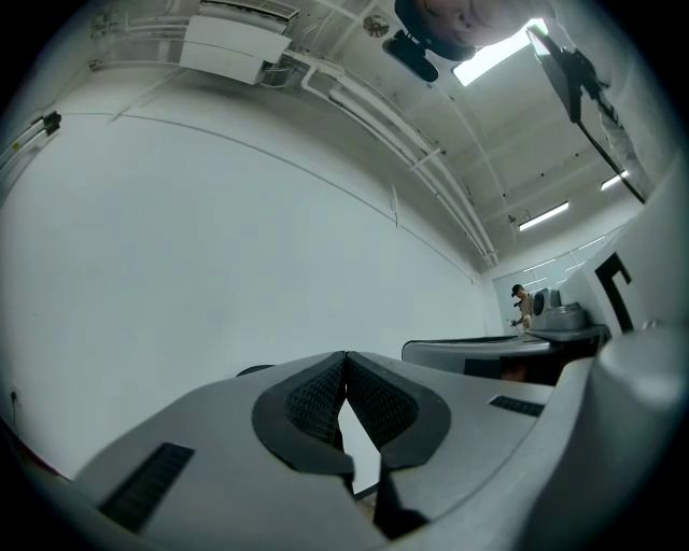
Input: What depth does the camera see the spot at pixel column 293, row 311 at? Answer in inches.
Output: 26.3 inches.
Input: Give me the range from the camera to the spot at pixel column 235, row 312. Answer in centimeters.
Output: 53.1 centimeters.
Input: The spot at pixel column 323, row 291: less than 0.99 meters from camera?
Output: Yes.
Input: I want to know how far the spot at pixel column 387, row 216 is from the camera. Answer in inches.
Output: 53.3 inches.
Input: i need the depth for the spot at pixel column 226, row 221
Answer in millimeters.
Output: 593 millimeters.
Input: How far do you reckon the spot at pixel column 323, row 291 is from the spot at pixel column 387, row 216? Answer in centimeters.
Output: 94.5 centimeters.
